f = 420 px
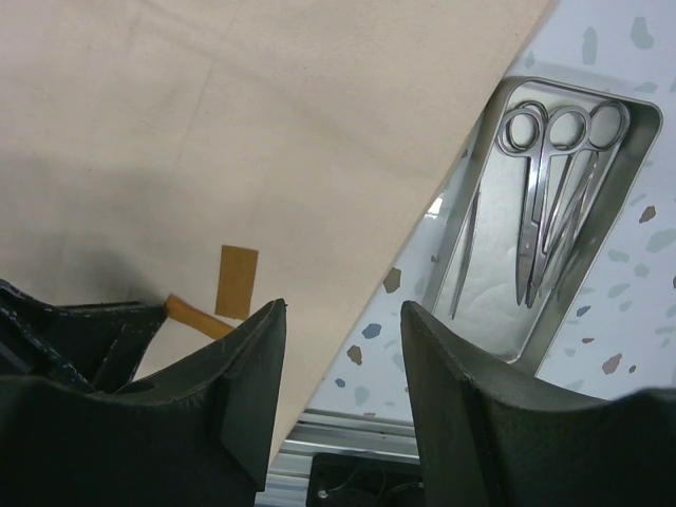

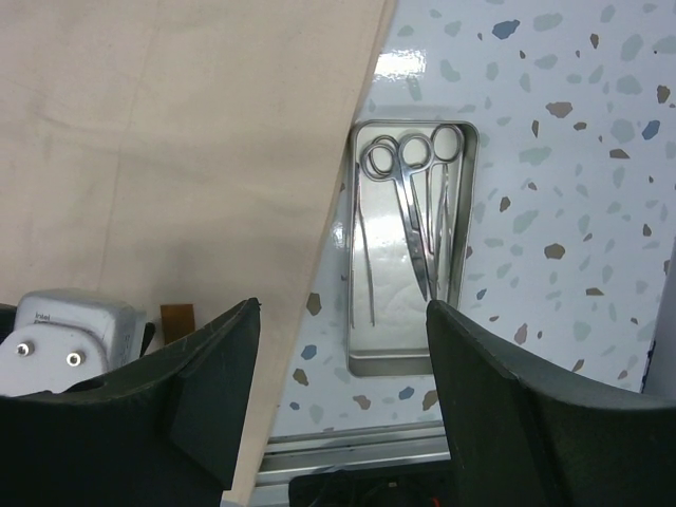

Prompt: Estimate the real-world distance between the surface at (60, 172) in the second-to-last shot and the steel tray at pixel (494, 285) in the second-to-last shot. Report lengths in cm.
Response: ~30.3 centimeters

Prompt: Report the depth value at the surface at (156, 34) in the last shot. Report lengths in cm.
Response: ~26.6 centimeters

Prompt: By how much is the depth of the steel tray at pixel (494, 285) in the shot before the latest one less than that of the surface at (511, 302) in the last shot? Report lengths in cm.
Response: 6.5 centimeters

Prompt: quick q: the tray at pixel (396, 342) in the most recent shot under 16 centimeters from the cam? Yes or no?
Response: no

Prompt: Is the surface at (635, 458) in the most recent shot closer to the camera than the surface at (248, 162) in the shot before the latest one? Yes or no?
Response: yes

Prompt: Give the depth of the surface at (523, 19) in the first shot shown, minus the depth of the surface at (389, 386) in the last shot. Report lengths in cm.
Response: -15.5 centimeters

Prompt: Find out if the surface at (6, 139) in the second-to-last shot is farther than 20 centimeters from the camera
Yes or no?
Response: yes

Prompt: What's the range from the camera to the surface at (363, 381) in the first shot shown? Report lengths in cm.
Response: ~33.8 centimeters

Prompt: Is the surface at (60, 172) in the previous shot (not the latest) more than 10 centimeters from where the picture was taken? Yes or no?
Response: yes

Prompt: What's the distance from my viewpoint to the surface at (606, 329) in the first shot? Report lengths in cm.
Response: ~30.9 centimeters

